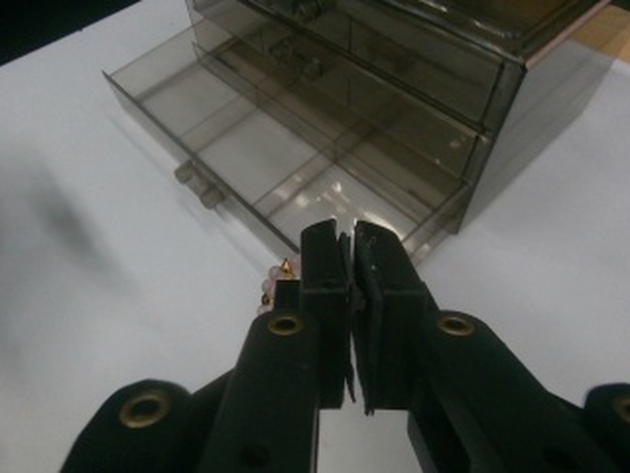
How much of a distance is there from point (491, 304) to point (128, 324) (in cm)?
17.8

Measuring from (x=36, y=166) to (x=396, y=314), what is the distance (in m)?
0.28

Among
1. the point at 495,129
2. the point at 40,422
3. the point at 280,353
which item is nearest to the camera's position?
the point at 280,353

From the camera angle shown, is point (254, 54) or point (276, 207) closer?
point (276, 207)

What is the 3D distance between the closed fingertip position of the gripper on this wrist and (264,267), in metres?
0.12

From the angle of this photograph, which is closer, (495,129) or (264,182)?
(495,129)

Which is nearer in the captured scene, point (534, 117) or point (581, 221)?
point (534, 117)

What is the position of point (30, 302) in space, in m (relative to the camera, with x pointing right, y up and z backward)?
(-0.150, -0.035, -0.220)

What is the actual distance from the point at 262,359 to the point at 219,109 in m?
0.23

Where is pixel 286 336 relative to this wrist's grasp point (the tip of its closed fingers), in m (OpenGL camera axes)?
(-0.010, -0.010, 0.043)

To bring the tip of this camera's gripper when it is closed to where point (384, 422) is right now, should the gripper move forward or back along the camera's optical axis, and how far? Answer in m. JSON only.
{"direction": "forward", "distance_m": 0.068}

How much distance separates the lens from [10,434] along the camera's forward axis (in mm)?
185

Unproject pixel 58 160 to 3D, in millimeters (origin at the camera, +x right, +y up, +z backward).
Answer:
(-169, 50, -275)

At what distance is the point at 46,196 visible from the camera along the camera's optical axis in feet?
0.85

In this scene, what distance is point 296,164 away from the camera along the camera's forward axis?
10.18 inches

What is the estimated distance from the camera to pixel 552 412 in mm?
53

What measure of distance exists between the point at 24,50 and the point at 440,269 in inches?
14.73

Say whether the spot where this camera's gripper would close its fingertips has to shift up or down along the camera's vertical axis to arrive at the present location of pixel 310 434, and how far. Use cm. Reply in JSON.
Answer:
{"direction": "down", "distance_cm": 1.7}

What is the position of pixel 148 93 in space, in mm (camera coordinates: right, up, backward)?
(-119, 102, -300)

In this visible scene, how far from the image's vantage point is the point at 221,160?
10.43 inches

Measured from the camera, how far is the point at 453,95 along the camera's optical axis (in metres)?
0.17

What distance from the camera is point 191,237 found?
237mm

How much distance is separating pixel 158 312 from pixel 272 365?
0.555 feet

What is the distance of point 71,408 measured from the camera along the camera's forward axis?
190 mm

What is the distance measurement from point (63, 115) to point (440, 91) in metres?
0.26

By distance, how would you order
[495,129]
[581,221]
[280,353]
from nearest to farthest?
[280,353] → [495,129] → [581,221]

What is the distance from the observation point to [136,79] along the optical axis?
28.9 cm
